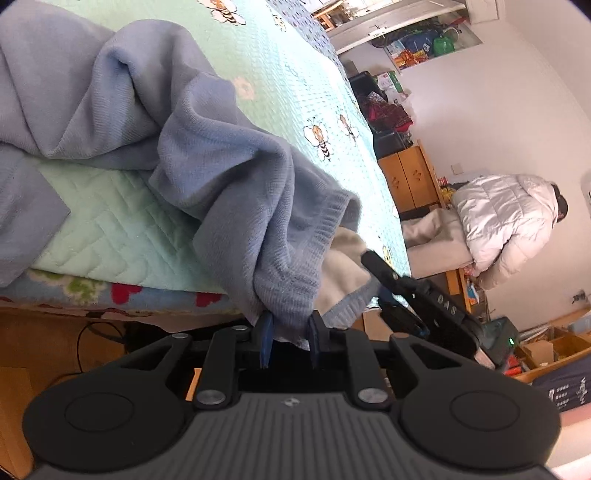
1. Give me the range from the camera to the white puffer jacket @ x=510, y=222. Report lengths in centimeters.
102.0 cm or so.
2. Which is nearer in depth, point x=485, y=257 or the mint bee-print bedspread @ x=111, y=222?
Should be the mint bee-print bedspread @ x=111, y=222.
3. Give me the range from the camera to point x=507, y=129. Report lengths in centimeters.
The camera is 153.8 cm from point x=507, y=129.
4. Is point x=448, y=206 nearer than 68 cm to the camera or not?
no
5. In the actual world, the mint bee-print bedspread @ x=111, y=222 is how far from the white puffer jacket @ x=510, y=222? Report lengths in centimeters.
Somewhere around 146.8 cm.
6. Tell me how far into the scene point x=296, y=74 sits, measured from the camera. Report lengths in centimeters.
It's roughly 58.0 cm from the lens.
7. In this image, which is closer: point x=447, y=59 or point x=281, y=93?
I'd say point x=281, y=93.
8. Estimate, in the real 3D scene, the distance from point x=281, y=93 to point x=447, y=59. Report lengths in centimeters.
258.8 cm or so.
